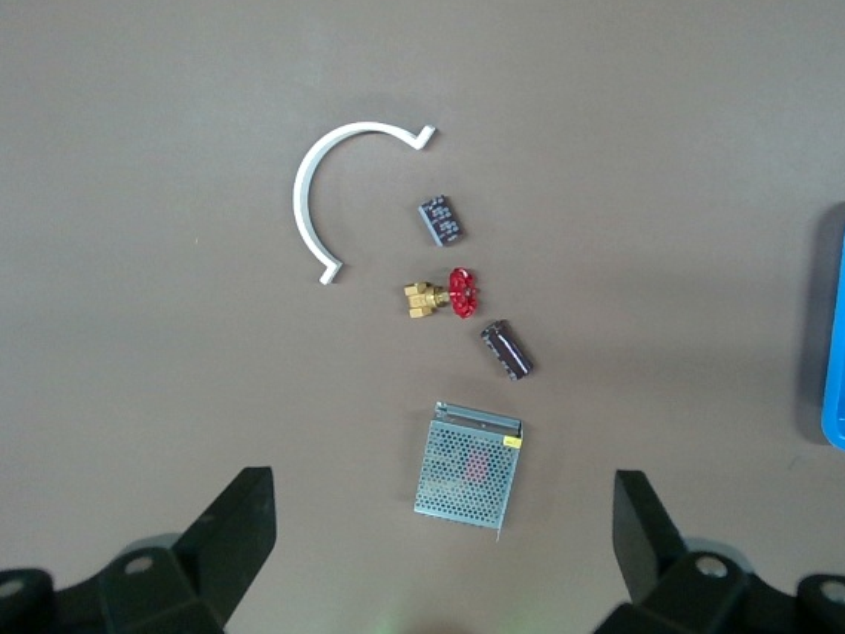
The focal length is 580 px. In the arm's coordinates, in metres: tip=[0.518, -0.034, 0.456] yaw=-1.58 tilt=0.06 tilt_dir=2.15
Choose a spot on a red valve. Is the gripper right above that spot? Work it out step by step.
Red valve: pixel (464, 291)
Where the gripper would land: (491, 289)
Offset right in the picture ≈ -0.026 m
Offset up in the picture ≈ 0.005 m
Picture right, in the arm's axes = (cos(yaw), sin(yaw)) = (cos(-1.58), sin(-1.58)) = (-0.009, -1.000)
Picture up, in the arm's axes = (-sin(yaw), cos(yaw)) = (1.000, -0.009)
Move = offset right × picture right + offset up × picture up = -0.026 × (-0.009, -1.000) + 0.005 × (1.000, -0.009) = (0.005, 0.026) m
New position = tip + move = (0.518, -0.034) + (0.005, 0.026) = (0.523, -0.008) m
Distance to move = √(0.005² + 0.026²) = 0.026 m
Lined up (within 0.02 m)? 0.026 ≥ 0.02, so no
